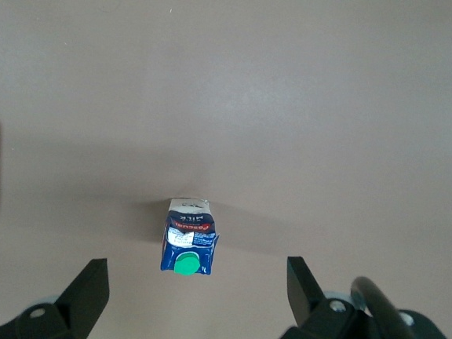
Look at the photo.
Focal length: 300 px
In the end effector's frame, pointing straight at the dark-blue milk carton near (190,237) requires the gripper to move down.
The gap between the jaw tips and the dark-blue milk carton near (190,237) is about 9.9in.
